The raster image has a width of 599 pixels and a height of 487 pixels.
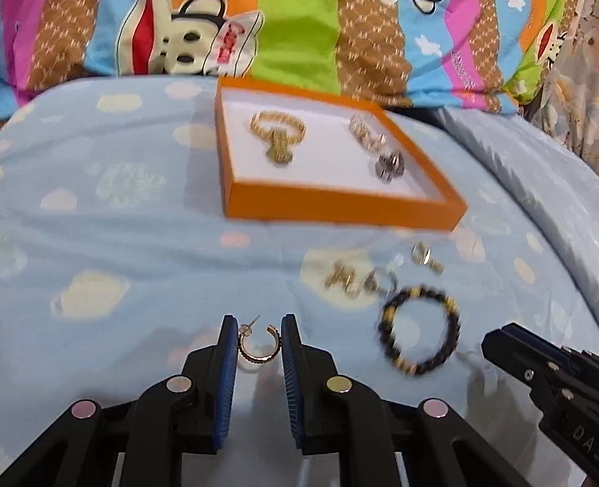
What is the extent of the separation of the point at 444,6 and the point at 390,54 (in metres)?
0.239

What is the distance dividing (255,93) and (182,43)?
16.0 cm

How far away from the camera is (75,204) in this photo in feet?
0.566

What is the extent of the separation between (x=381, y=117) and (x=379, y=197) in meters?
0.204

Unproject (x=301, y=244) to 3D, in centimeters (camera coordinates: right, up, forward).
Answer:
(0.1, 0.0, 20.7)

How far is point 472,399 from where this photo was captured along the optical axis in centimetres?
15.8

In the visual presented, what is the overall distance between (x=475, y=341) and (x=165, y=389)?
0.664 ft

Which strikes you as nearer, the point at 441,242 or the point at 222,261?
the point at 222,261

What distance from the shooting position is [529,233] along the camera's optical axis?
1.123 ft

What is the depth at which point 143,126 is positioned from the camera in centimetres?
25.5

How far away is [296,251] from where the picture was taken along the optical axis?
0.201 m

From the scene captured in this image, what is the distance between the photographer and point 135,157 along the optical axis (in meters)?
0.221

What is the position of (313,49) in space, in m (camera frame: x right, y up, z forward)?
(0.033, 0.312, 0.447)

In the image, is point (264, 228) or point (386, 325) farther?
point (264, 228)

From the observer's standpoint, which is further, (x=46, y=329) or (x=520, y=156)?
(x=520, y=156)

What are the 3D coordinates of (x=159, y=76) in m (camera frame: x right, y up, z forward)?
(-0.180, 0.225, 0.351)

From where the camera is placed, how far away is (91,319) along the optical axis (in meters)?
0.129

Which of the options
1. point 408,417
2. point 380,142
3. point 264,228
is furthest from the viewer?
point 380,142

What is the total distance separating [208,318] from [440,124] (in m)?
0.555

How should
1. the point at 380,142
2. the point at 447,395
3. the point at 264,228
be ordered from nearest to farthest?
the point at 447,395
the point at 264,228
the point at 380,142

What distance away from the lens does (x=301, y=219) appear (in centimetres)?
21.8

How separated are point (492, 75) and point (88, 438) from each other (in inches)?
35.42

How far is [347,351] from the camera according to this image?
163 millimetres
